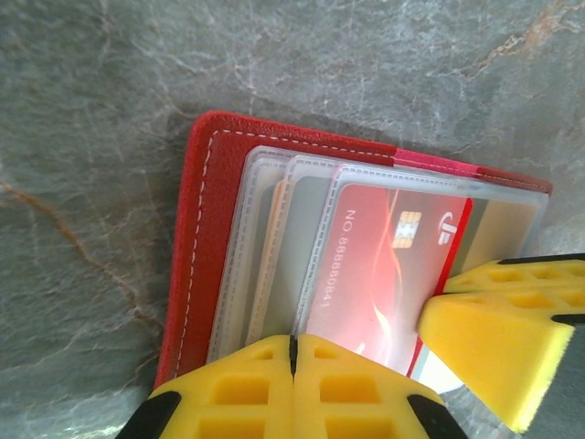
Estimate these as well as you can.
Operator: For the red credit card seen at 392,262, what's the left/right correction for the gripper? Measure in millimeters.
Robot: right 29
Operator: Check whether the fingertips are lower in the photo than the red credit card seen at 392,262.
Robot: yes
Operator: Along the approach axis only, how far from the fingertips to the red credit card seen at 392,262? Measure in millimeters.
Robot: 20
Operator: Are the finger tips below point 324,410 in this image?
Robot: no
